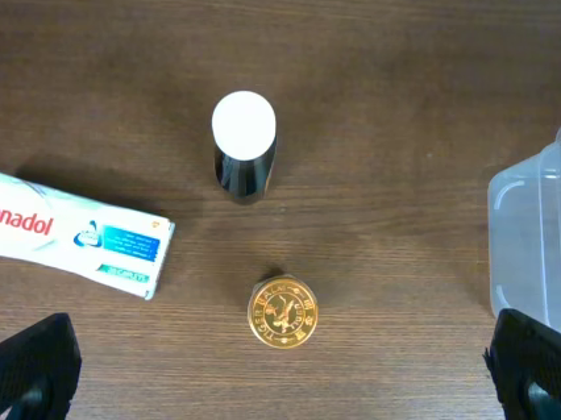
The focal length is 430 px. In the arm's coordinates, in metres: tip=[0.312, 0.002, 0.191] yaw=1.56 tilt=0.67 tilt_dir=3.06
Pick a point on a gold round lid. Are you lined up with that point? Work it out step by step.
Gold round lid: pixel (282, 315)
Going straight down, the gripper lands at: (270, 300)
Offset right in the picture ≈ 0.007 m
Offset up in the picture ≈ -0.008 m
Picture right, in the arm's axes = (cos(yaw), sin(yaw)) = (cos(1.56), sin(1.56)) = (0.011, 1.000)
Picture up, in the arm's axes = (-sin(yaw), cos(yaw)) = (-1.000, 0.011)
Move = offset right * picture right + offset up * picture up = 0.007 * (0.011, 1.000) + (-0.008) * (-1.000, 0.011) = (0.008, 0.007) m
New position = tip + move = (0.312, 0.002) + (0.008, 0.007) = (0.320, 0.009) m
Length of the move = sqrt(0.008^2 + 0.007^2) = 0.011 m
Lined up (within 0.02 m)? 0.011 < 0.02, so yes
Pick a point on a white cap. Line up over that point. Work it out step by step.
White cap: pixel (244, 115)
Going straight down, the gripper lands at: (270, 300)
Offset right in the picture ≈ -0.015 m
Offset up in the picture ≈ 0.088 m
Picture right, in the arm's axes = (cos(yaw), sin(yaw)) = (cos(1.56), sin(1.56)) = (0.011, 1.000)
Picture up, in the arm's axes = (-sin(yaw), cos(yaw)) = (-1.000, 0.011)
Move = offset right * picture right + offset up * picture up = -0.015 * (0.011, 1.000) + 0.088 * (-1.000, 0.011) = (-0.088, -0.014) m
New position = tip + move = (0.312, 0.002) + (-0.088, -0.014) = (0.224, -0.012) m
Length of the move = sqrt((-0.088)^2 + (-0.014)^2) = 0.089 m
Lined up to begin with (within 0.02 m)? 0.089 >= 0.02, so no
